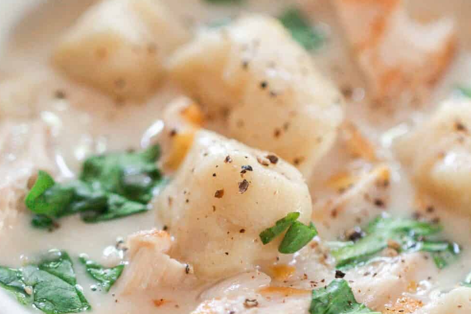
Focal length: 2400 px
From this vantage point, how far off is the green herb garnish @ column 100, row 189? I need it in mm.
389 millimetres
